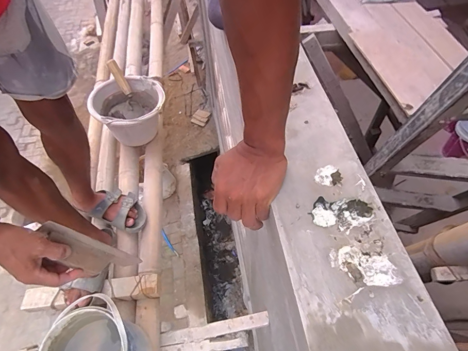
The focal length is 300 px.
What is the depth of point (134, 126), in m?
1.013
